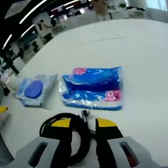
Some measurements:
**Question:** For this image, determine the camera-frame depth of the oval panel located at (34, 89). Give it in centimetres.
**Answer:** It's about 24.3 centimetres away.

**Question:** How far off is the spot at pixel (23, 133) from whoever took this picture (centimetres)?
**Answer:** Maybe 15.6 centimetres.

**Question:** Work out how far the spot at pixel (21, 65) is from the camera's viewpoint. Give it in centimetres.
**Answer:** I'd say 145.1 centimetres.

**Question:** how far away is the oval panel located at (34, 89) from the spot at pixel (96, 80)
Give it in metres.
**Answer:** I'd say 0.209 metres.

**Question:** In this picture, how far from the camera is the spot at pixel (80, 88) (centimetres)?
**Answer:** That's 18.0 centimetres.

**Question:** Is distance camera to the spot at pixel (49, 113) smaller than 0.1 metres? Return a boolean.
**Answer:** false

